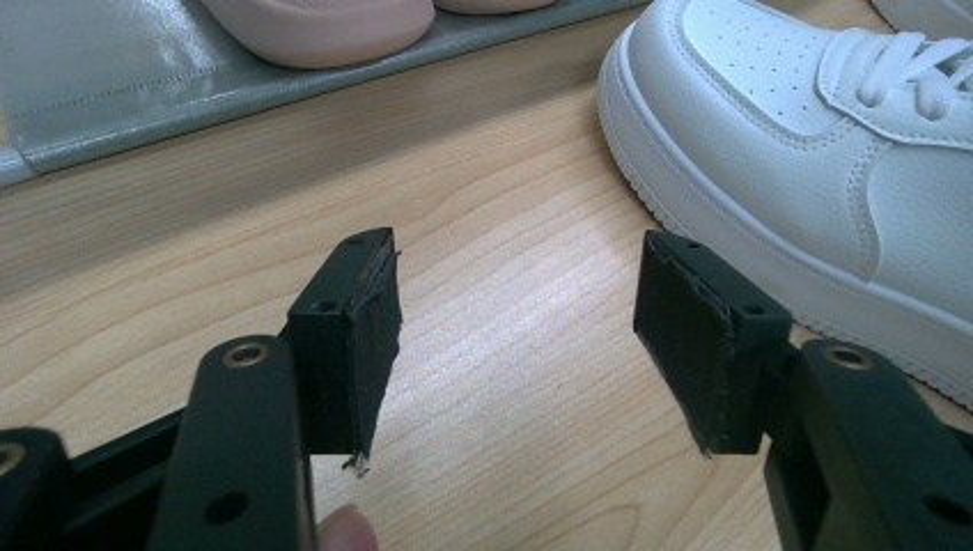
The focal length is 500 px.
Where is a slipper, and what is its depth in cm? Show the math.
Position in the image: (322, 28)
Opposite edges: (230, 34), (425, 34)
Size in the image = 425 - 230 = 195 px
Physical size ≈ 7.9 cm
Depth = focal length · physical size / size in the image = 500 · 7.9 / 195 = 20.3 cm
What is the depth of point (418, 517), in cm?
13.8
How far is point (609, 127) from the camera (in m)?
0.212
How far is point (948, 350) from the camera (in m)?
0.164
